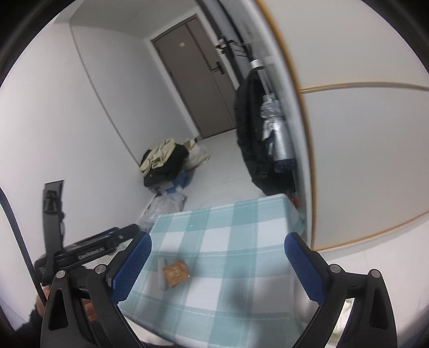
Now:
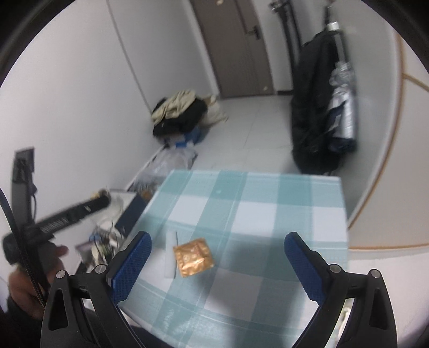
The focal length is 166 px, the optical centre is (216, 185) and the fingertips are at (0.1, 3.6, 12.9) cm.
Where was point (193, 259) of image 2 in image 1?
[176, 274]
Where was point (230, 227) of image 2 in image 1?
[199, 248]
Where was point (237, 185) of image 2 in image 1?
[203, 218]
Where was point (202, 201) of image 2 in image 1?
[181, 234]
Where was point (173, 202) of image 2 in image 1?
[161, 238]
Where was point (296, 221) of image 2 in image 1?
[245, 235]
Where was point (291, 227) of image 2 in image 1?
[242, 241]
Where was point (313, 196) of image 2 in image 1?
[258, 214]
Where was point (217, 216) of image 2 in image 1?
[191, 243]
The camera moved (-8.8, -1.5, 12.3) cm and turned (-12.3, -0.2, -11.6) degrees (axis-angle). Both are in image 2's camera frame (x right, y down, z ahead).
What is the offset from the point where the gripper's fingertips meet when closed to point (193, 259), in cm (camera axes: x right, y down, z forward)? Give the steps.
Match in image 1: (176, 274)
Lens distortion: too large to triangulate
Depth by eye ~ 25.4 cm
Right of the camera ~ -3.9 cm
Down from the camera ~ 12.4 cm
Offset = (right, down, depth) - fingertips = (-3.9, 12.4, 25.4) - (0.1, 3.6, 12.9) = (-4.0, 8.8, 12.5) cm
Would closing now pinch that exact spot? no
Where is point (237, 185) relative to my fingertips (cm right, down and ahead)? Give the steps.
Match in image 1: (203, 218)
Lens distortion: small
With the camera's turn undone = (203, 218) rotated by (12.3, 0.2, 11.6) degrees = (201, 179)
Shift in x = 201 - 237 = -36 px
Pixels from centre = 201 - 216 = -15 px
Depth = (focal length * move right - pixels from centre * move ahead) / shift = (166 * (-8.8) - (-15) * 12.3) / (-36) = (-1460.8 - (-184.5)) / (-36) = -1276.3 / (-36) = 35.5 cm
Right of the camera = (x - centre x) * depth / focal length = (237 - 216) * 35.5 / 166 = 4.5 cm
Down from the camera = (y - centre y) * depth / focal length = (185 - 185) * 35.5 / 166 = 0.0 cm
Offset = (right, down, depth) - fingertips = (4.5, 0.0, 35.5) - (0.1, 3.6, 12.9) = (4.4, -3.6, 22.6) cm
Would closing now pinch that exact spot? no
